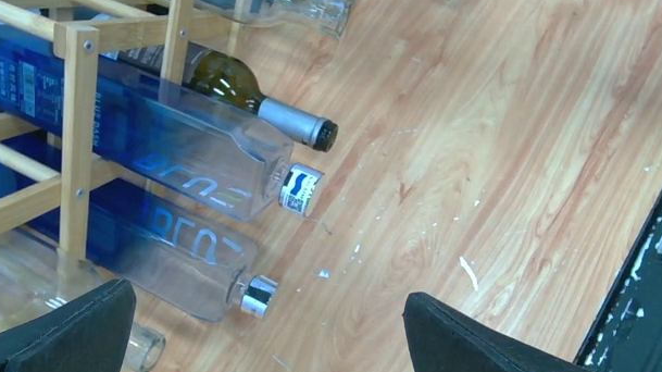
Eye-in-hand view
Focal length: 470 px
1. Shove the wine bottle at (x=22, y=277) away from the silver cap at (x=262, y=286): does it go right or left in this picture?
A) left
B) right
A
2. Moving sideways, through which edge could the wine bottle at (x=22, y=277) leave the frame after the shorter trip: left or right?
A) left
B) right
A
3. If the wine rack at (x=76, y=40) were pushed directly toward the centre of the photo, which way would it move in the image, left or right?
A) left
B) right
B
